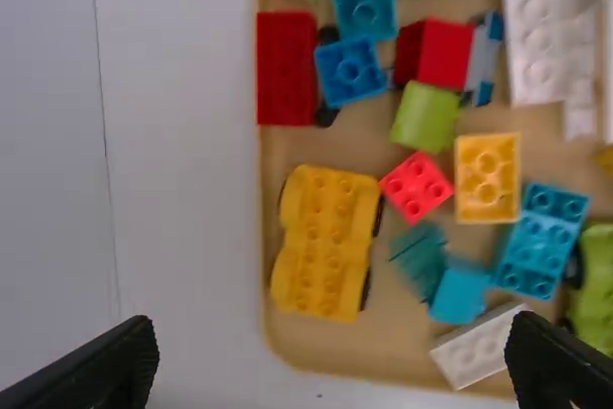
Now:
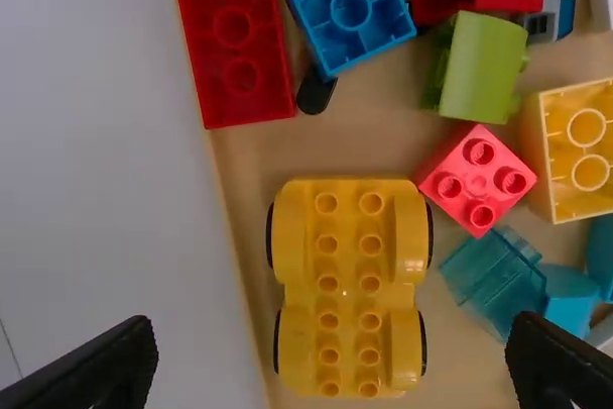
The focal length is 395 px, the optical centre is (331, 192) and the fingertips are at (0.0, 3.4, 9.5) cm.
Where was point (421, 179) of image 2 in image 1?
[380, 179]
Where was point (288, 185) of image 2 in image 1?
[299, 167]
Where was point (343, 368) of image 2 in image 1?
[312, 293]
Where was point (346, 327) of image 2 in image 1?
[318, 266]
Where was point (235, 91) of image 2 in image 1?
[278, 105]
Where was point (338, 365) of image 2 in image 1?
[309, 290]
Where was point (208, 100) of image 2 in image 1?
[262, 106]
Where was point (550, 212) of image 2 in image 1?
[457, 214]
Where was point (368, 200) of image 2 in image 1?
[344, 185]
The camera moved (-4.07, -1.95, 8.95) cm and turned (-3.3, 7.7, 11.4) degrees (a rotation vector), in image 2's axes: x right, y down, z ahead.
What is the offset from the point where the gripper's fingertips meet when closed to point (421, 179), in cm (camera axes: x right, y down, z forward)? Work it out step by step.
In image 1: (380, 179)
Lens distortion: small
Corrected for the turn = (380, 179) rotated by (3.3, -7.7, -11.4) degrees = (321, 152)
Disparity in x = 321 - 421 = -100 px
Pixels from centre = 321 - 331 = -10 px
Depth = (focal length × move right - pixels from centre × move ahead) / disparity = (395 × (-4.07) - (-10) × 8.95) / (-100) = (-1607.65 - (-89.5)) / (-100) = -1518.15 / (-100) = 15.2 cm
Right of the camera = (x - centre x) × depth / focal length = (421 - 331) × 15.2 / 395 = 3.5 cm
Down from the camera = (y - centre y) × depth / focal length = (179 - 192) × 15.2 / 395 = -0.5 cm
From the fingertips = (right, down, depth) - fingertips = (3.5, -0.5, 15.2) - (0.0, 3.4, 9.5) = (3.5, -3.9, 5.7) cm
If I closed now, would that point be between the fingertips? no
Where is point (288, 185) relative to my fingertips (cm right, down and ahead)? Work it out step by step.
In image 1: (299, 167)
Lens distortion: small
Corrected for the turn = (299, 167) rotated by (3.3, -7.7, -11.4) degrees = (238, 156)
Disparity in x = 238 - 288 = -50 px
Pixels from centre = 238 - 331 = -93 px
Depth = (focal length × move right - pixels from centre × move ahead) / disparity = (395 × (-4.07) - (-93) × 8.95) / (-50) = (-1607.65 - (-832.35)) / (-50) = -775.3 / (-50) = 15.5 cm
Right of the camera = (x - centre x) × depth / focal length = (288 - 331) × 15.5 / 395 = -1.7 cm
Down from the camera = (y - centre y) × depth / focal length = (185 - 192) × 15.5 / 395 = -0.3 cm
From the fingertips = (right, down, depth) - fingertips = (-1.7, -0.3, 15.5) - (0.0, 3.4, 9.5) = (-1.7, -3.7, 6.0) cm
If I closed now, would that point be between the fingertips? no
